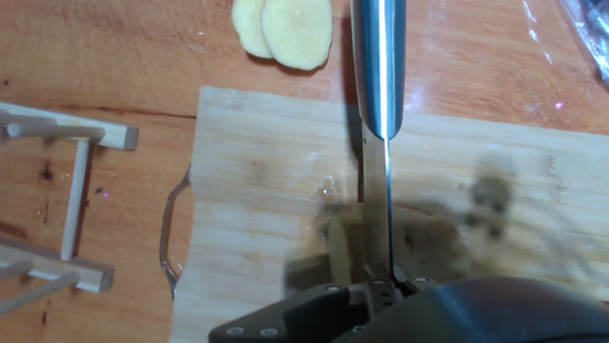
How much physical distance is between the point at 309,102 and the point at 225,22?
0.10 metres

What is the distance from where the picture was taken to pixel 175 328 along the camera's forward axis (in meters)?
0.36

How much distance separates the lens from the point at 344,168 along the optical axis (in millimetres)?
340

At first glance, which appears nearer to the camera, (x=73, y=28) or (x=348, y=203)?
(x=348, y=203)

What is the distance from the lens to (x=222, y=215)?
35.1 centimetres

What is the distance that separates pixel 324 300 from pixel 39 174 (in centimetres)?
35.1

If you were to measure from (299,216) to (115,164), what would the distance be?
0.546 ft

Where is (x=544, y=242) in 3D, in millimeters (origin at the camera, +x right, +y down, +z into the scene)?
(181, 53, 327)

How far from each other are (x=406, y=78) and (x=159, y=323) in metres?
0.29

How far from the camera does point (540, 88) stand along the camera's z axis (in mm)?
339

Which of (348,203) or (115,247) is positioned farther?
(115,247)

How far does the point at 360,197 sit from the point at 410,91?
94mm

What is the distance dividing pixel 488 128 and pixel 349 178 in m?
0.11

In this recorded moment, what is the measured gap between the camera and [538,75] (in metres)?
0.34

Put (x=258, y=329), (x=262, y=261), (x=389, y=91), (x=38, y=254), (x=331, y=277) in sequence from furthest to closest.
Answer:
(x=38, y=254)
(x=262, y=261)
(x=331, y=277)
(x=389, y=91)
(x=258, y=329)

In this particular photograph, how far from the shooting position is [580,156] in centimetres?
32.2

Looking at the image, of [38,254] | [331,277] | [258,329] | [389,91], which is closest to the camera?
[258,329]

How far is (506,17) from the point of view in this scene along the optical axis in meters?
0.34

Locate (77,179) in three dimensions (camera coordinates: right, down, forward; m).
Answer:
(-0.188, 0.007, 0.366)

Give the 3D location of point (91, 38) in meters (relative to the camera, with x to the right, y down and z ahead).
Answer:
(-0.182, -0.114, 0.376)

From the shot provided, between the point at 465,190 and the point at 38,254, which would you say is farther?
the point at 38,254

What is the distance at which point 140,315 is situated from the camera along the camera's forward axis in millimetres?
378

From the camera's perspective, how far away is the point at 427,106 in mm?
348
